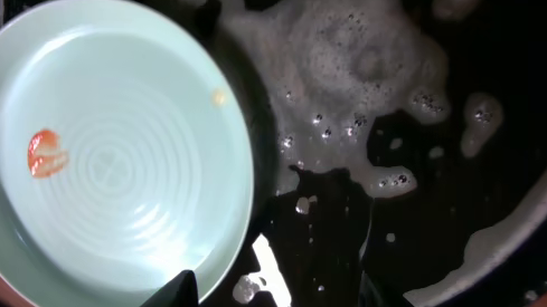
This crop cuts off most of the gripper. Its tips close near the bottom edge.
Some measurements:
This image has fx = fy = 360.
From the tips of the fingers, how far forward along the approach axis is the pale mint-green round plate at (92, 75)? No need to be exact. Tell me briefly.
Close to 138 mm.

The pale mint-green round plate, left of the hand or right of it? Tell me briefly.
I'd say left.

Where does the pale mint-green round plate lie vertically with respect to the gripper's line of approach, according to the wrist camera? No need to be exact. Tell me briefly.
Approximately 34 mm up.

